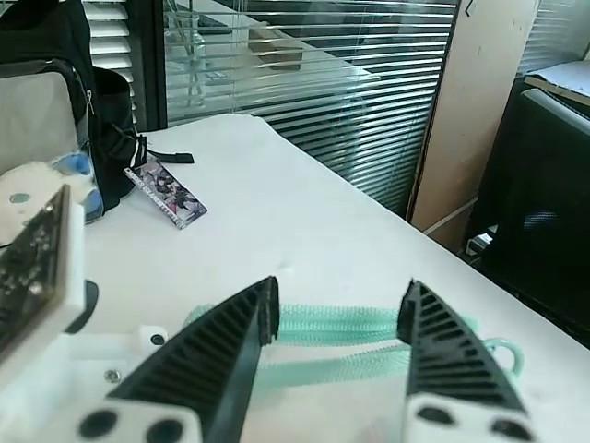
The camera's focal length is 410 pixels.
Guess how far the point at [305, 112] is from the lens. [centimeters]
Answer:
About 90.6 centimeters.
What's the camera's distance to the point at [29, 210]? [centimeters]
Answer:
About 40.8 centimeters.
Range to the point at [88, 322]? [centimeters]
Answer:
About 38.0 centimeters.
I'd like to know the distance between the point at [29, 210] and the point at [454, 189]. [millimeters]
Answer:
About 1181 millimeters.
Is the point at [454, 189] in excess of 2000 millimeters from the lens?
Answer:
No.
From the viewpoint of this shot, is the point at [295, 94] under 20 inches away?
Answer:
No.
